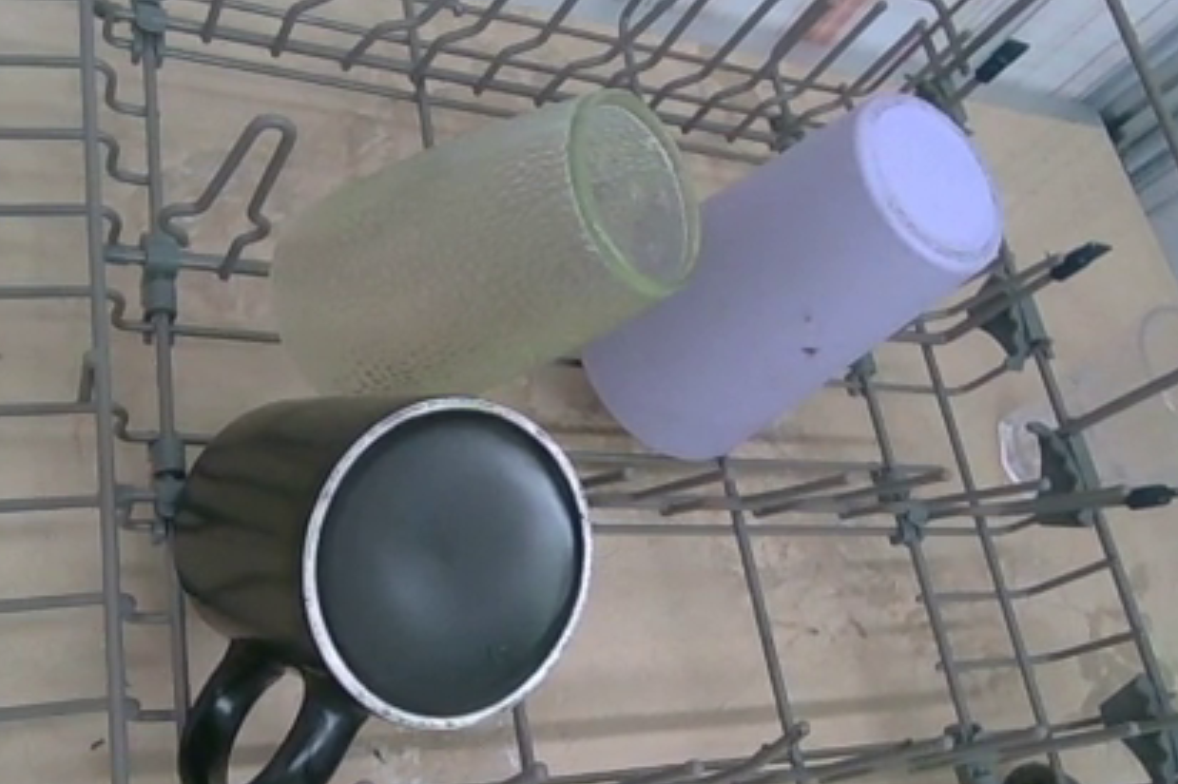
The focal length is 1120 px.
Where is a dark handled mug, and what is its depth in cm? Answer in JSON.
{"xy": [383, 551], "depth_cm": 25.8}
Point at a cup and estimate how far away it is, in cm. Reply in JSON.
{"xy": [466, 266], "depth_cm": 30.3}
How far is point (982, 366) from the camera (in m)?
0.589
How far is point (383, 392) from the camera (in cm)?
33.9
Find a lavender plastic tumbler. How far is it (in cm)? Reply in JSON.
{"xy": [845, 238], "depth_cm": 32.3}
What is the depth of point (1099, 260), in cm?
67.9
